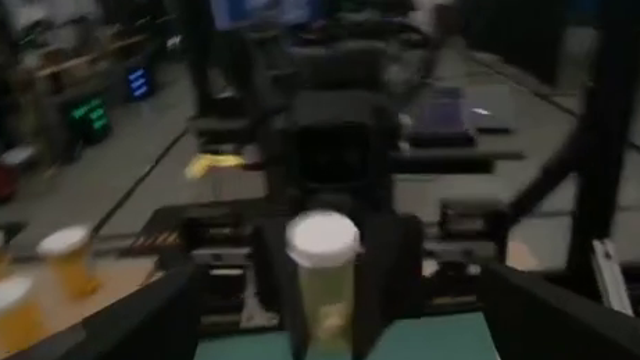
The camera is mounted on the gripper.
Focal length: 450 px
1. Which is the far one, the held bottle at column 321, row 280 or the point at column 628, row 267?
The point at column 628, row 267.
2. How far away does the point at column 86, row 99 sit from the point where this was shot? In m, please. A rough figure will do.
4.39 m.
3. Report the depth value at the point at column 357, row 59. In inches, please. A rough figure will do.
12 in.
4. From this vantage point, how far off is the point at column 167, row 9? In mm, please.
5320 mm.
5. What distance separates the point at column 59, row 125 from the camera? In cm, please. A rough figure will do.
411 cm.
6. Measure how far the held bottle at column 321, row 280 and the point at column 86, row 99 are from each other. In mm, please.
4883 mm.
